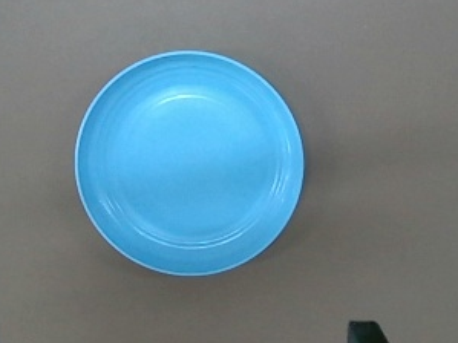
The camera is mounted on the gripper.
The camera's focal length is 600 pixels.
The z-distance from the camera to the blue plate at (187, 158) is 531 mm.
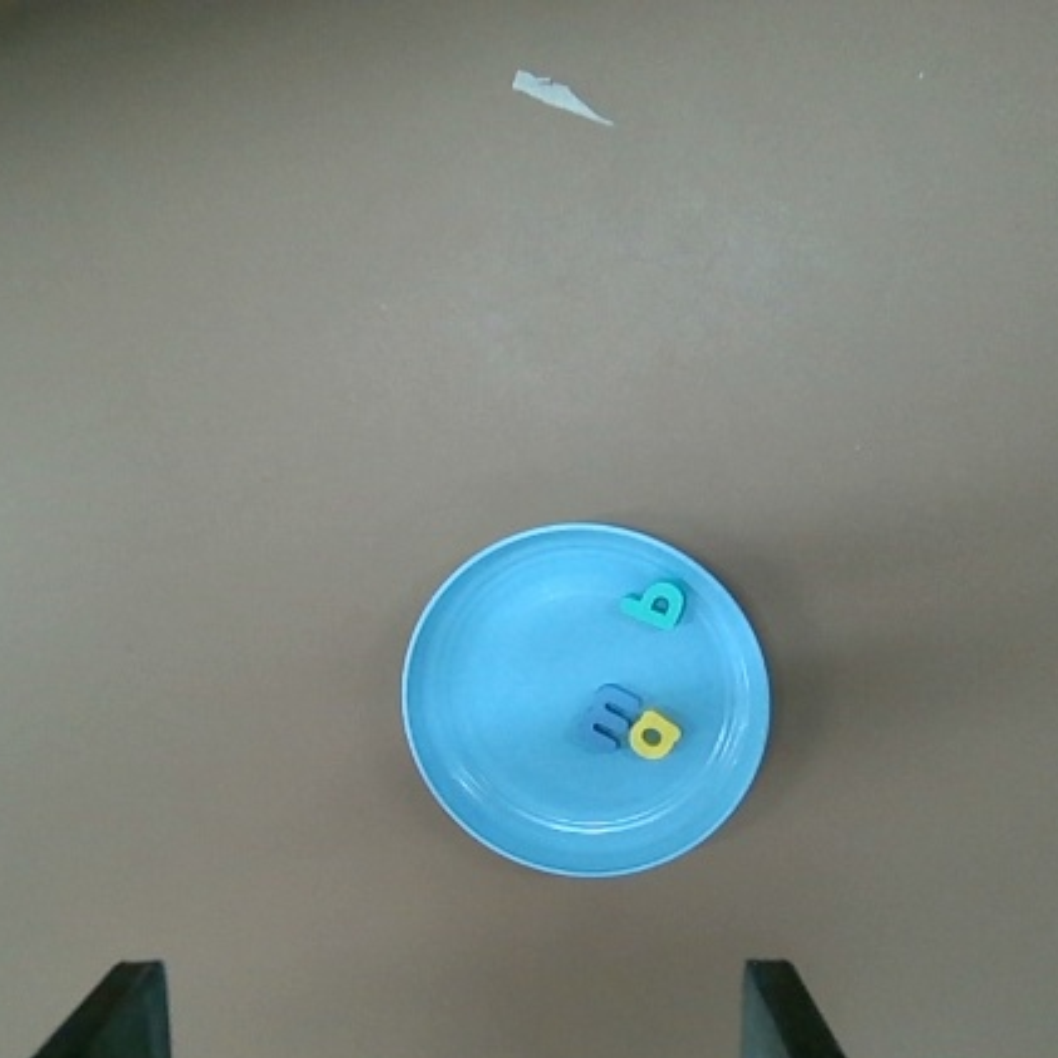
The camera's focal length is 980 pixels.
The z-distance from the camera to the blue plate is 538 mm.
